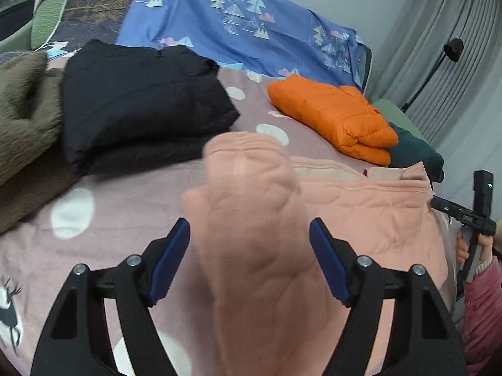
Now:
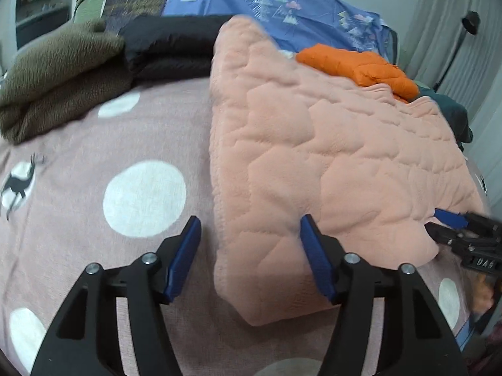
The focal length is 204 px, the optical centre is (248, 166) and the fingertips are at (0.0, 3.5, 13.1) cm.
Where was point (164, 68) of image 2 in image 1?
[117, 164]
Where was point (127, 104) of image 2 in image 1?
[81, 217]
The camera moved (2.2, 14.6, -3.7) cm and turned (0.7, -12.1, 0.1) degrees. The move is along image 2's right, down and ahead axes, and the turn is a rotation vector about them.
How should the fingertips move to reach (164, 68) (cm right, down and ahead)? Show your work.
Match in image 1: (117, 164)
Lens distortion: too large to triangulate
Depth by eye ≈ 26.1 cm
Right of the camera ≈ -12.7 cm
Down from the camera ≈ -14.6 cm
From the fingertips = (right, down, depth) − fingertips = (-12.7, -14.6, 26.1) − (0.0, 3.5, 13.1) = (-12.7, -18.1, 13.0) cm
Would closing now pinch that exact spot? no
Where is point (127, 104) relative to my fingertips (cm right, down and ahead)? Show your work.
Match in image 1: (81, 217)
Lens distortion: too large to triangulate
Depth by eye ≈ 23.7 cm
Right of the camera ≈ -16.9 cm
Down from the camera ≈ -8.5 cm
From the fingertips = (right, down, depth) − fingertips = (-16.9, -8.5, 23.7) − (0.0, 3.5, 13.1) = (-16.9, -12.0, 10.6) cm
Would closing now pinch that exact spot? no
